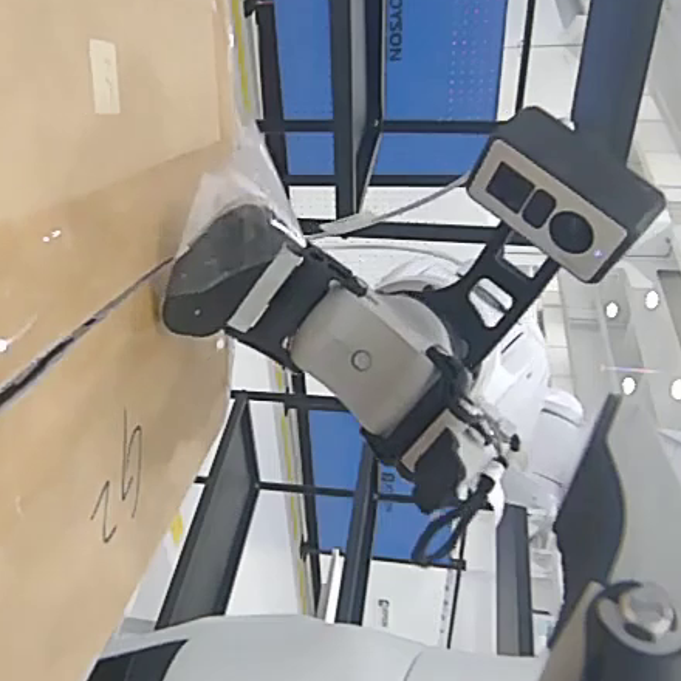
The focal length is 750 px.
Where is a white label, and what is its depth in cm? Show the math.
Position in the image: (102, 51)
Endpoints: (102, 39), (106, 113)
Size in the image = sqrt((106 - 102)^2 + (113 - 39)^2) = 74 px
True size ≈ 2.1 cm
Distance = focal length * true size / size in the image = 750 * 2.1 / 74 = 21.3 cm
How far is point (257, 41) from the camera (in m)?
2.903
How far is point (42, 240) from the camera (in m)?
0.183
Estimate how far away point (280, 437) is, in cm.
391.5
